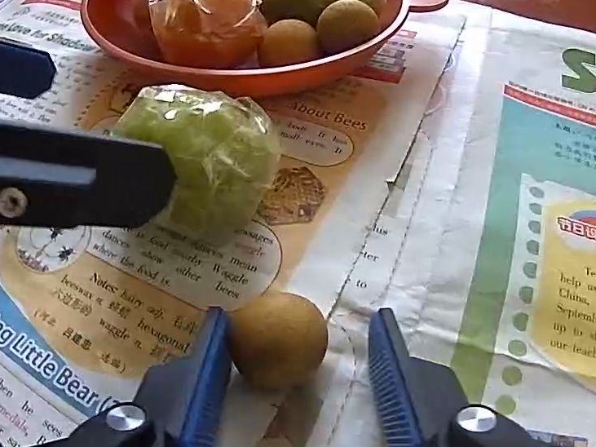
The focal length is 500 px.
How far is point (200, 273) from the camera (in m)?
0.144
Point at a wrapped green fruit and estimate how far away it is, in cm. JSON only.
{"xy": [216, 165], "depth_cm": 12.7}
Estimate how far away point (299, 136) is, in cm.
18.0
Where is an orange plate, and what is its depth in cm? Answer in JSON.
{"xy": [175, 64], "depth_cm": 18.1}
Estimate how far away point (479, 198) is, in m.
0.159
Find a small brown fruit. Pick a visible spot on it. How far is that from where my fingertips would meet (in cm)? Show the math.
Where the fingertips would meet: at (303, 339), depth ≈ 12.9 cm
Small brown fruit: at (279, 341), depth ≈ 11.1 cm
Forward = object depth - fingertip depth = 11.1 - 12.9 = -1.8 cm
Right of the fingertips ≈ -0.6 cm
Down from the fingertips ≈ -0.5 cm
Distance = √(forward² + right² + down²) = √((-1.8)² + (-0.6)² + (-0.5)²) = 2.0 cm
